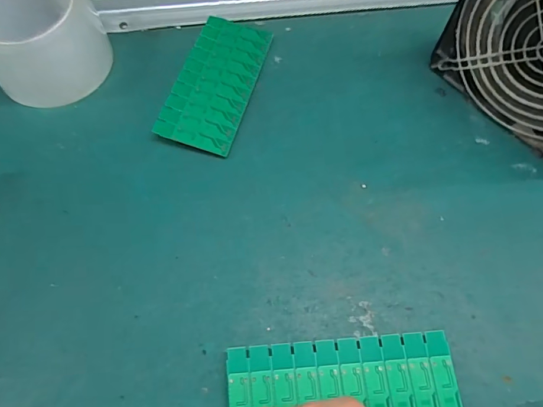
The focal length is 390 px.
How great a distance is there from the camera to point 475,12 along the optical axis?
1.004 feet

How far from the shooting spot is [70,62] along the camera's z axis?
329 mm

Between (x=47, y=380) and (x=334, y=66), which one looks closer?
(x=47, y=380)

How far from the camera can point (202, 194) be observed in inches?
11.73

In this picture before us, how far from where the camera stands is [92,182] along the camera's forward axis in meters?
0.300

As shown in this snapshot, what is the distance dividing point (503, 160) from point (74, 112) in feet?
1.184

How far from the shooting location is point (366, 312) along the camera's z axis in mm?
265

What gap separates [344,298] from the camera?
26.8 cm

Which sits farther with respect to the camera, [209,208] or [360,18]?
[360,18]

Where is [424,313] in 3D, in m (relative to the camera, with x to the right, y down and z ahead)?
(0.103, 0.075, 0.266)

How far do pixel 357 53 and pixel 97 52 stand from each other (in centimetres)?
23.3

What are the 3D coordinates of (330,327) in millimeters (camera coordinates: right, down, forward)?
(39, 84, 259)

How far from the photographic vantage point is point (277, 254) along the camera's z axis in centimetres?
27.9

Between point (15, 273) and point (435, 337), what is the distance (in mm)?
290

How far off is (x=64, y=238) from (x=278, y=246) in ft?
0.521

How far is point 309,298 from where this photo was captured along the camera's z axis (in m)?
0.267

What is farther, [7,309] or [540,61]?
[540,61]

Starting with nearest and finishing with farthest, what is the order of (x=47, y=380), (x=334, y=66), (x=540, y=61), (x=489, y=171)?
(x=47, y=380), (x=540, y=61), (x=489, y=171), (x=334, y=66)

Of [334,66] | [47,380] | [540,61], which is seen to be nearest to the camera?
[47,380]

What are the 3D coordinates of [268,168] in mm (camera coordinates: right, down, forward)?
(-3, -28, 311)

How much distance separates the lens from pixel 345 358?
0.241 metres

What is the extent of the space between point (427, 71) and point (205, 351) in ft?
0.992

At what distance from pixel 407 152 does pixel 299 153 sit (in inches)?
3.41
